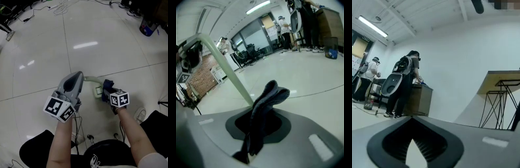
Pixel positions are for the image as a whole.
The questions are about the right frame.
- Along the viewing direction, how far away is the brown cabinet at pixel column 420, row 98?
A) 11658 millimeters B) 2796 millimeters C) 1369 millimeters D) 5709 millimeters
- C) 1369 millimeters
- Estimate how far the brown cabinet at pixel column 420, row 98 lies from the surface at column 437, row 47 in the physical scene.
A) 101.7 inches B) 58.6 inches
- B) 58.6 inches
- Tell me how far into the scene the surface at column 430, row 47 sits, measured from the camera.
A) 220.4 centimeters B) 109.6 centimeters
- A) 220.4 centimeters
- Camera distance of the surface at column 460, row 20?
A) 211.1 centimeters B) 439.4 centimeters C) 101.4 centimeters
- A) 211.1 centimeters
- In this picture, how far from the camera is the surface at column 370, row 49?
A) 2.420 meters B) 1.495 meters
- A) 2.420 meters
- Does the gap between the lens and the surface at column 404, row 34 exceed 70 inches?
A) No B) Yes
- B) Yes
